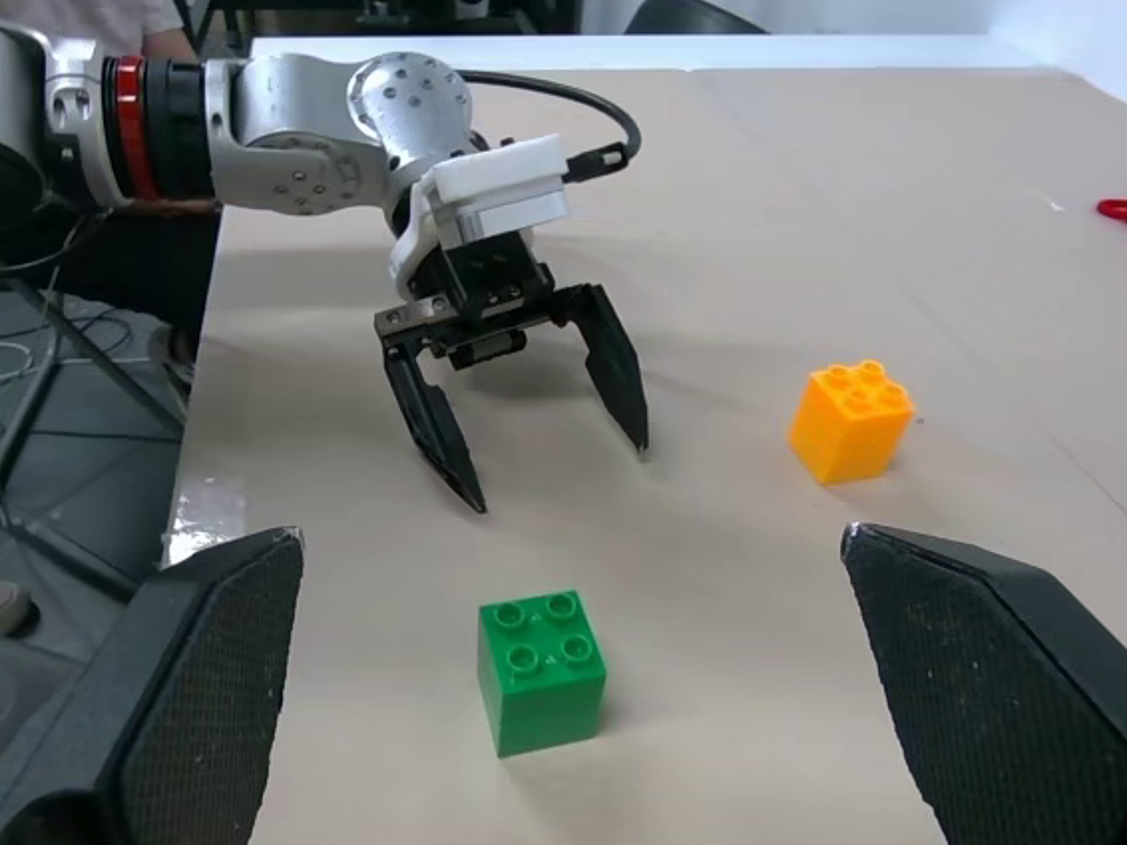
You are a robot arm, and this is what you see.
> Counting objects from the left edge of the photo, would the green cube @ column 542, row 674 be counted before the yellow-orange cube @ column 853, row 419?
Yes
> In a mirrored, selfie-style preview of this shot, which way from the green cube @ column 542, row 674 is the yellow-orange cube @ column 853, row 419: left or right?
Left
